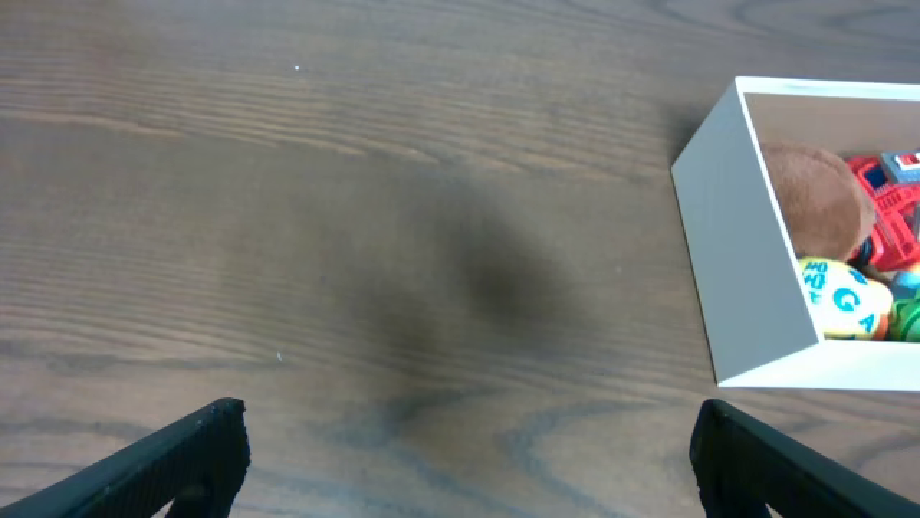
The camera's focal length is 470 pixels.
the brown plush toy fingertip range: 30.7 cm
